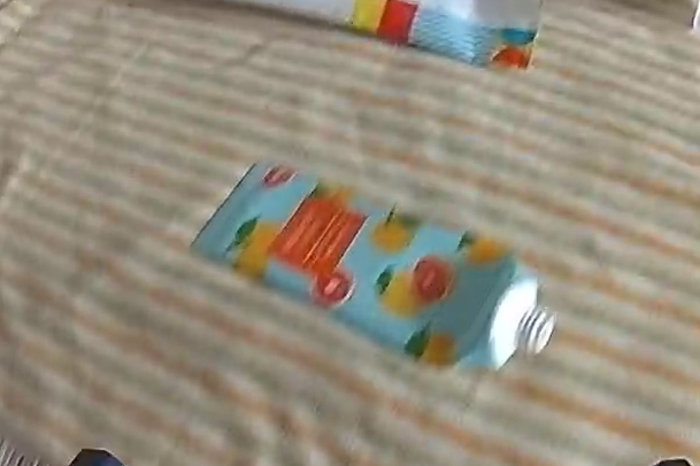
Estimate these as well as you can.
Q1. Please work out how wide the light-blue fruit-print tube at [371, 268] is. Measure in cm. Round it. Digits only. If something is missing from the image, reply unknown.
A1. 4

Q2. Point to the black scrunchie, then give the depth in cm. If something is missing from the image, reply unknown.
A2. unknown

